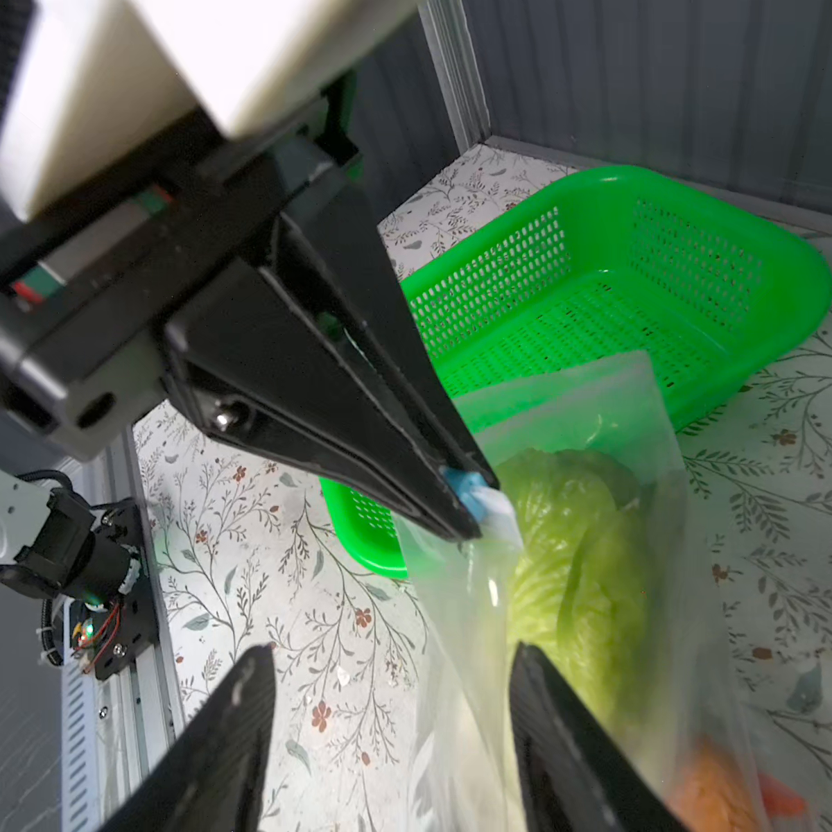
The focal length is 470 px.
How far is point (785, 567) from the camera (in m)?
0.301
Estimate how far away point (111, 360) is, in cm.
7.8
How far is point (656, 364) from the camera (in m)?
0.413
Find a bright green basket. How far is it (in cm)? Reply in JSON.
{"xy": [619, 264], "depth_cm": 47.7}
